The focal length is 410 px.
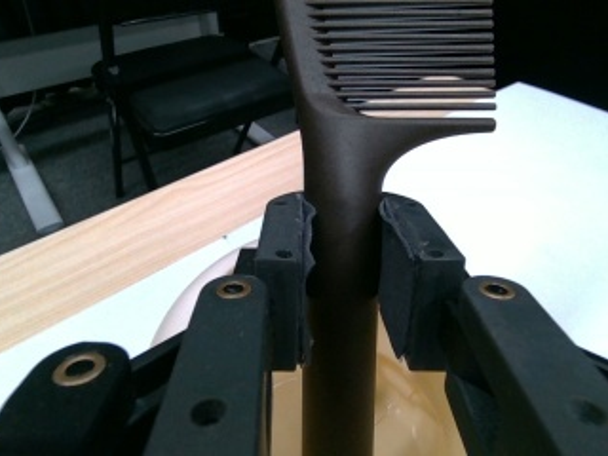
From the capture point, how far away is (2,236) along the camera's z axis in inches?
46.33

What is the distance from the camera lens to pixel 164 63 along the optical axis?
0.994 m

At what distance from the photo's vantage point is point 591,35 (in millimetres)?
871

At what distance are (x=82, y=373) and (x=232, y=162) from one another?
0.311 metres

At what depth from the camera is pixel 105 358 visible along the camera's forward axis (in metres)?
0.063

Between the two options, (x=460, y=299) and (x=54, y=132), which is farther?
(x=54, y=132)

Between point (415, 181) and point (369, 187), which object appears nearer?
point (369, 187)

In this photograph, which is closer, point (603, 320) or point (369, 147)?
point (369, 147)

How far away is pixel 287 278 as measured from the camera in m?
0.078

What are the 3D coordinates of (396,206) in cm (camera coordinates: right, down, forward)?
(2.3, -0.5, 10.2)

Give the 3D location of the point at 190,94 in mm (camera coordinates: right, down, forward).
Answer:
(-248, -295, 912)

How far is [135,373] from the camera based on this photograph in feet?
0.220

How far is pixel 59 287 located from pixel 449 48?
0.261m

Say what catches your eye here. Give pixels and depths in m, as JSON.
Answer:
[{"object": "dark brown comb", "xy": [342, 151], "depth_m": 0.097}]

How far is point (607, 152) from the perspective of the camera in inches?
13.98

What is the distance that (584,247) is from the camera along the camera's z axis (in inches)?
10.56

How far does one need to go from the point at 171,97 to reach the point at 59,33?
2.118 feet

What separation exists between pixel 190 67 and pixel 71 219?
1.978 feet
